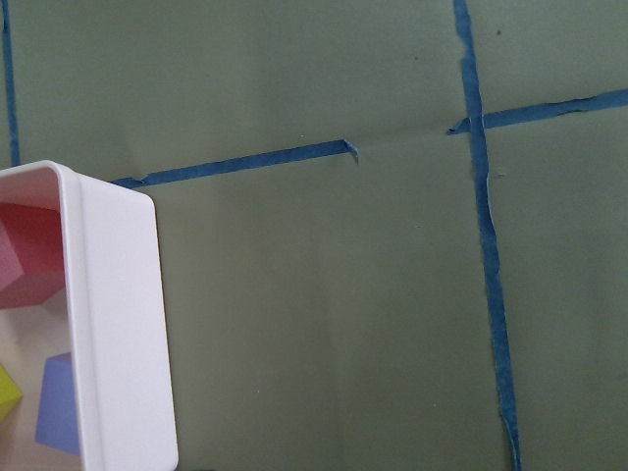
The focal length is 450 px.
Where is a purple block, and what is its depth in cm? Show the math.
Position in the image: (57, 429)
Edge pixels: (49, 358), (58, 449)
Size in the image = √((58 - 49)² + (449 - 358)²) = 91 px
Real size ≈ 6.3 cm
Distance = focal length × real size / size in the image = 450 × 6.3 / 91 = 31.2 cm
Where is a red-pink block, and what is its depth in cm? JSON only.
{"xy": [31, 249], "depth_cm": 34.6}
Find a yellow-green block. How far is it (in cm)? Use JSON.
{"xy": [10, 392], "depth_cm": 40.1}
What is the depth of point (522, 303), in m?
0.296
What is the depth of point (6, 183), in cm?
30.0
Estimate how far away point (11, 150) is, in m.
0.418
